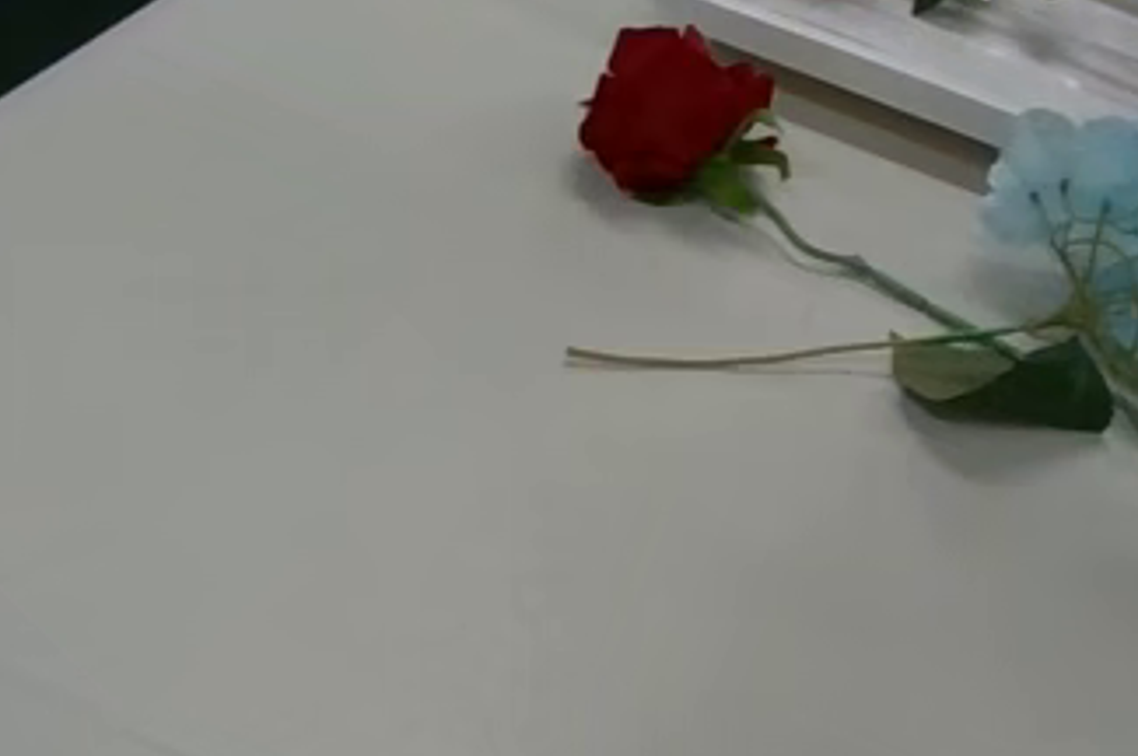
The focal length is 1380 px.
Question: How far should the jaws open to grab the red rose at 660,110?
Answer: 6.8 centimeters

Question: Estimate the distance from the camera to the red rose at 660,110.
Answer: 60.6 centimeters

